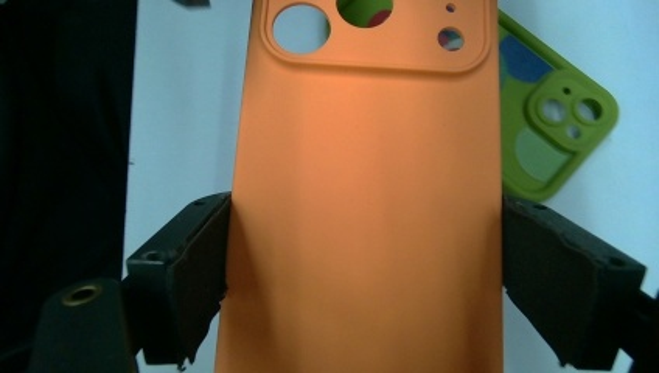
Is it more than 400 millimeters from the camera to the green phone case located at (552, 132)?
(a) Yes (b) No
b
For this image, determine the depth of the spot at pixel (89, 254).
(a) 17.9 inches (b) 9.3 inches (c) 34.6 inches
b
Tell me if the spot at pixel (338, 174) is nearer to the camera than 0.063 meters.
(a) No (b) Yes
a
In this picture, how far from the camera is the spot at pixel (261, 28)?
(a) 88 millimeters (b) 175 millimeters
a
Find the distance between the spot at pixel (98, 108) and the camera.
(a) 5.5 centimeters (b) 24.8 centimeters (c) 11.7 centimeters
b
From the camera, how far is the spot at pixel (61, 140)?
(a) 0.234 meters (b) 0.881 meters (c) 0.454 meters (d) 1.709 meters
a
